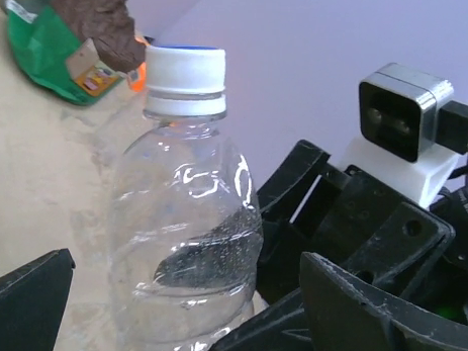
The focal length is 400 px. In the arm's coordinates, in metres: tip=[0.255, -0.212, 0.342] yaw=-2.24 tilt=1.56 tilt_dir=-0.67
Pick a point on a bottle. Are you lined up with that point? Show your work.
Bottle: at (184, 221)
Going straight down, the gripper lands at: (170, 266)
Gap right in the picture ≈ -0.006 m, ignoring height (the point only appears right of the landing spot because of the viewpoint)
Gap up in the picture ≈ 0.012 m
Picture right, in the arm's axes = (cos(yaw), sin(yaw)) = (cos(-2.24), sin(-2.24)) = (-0.620, -0.784)
Picture up, in the arm's axes = (-sin(yaw), cos(yaw)) = (0.784, -0.620)
Move = gap right * picture right + gap up * picture up = -0.006 * (-0.620, -0.784) + 0.012 * (0.784, -0.620) = (0.013, -0.003) m
Goal = tip + move = (0.255, -0.212) + (0.013, -0.003) = (0.268, -0.215) m
Length of the move = sqrt(0.013^2 + (-0.003)^2) = 0.013 m
Lined up (within 0.02 m)? 0.013 < 0.02, so yes
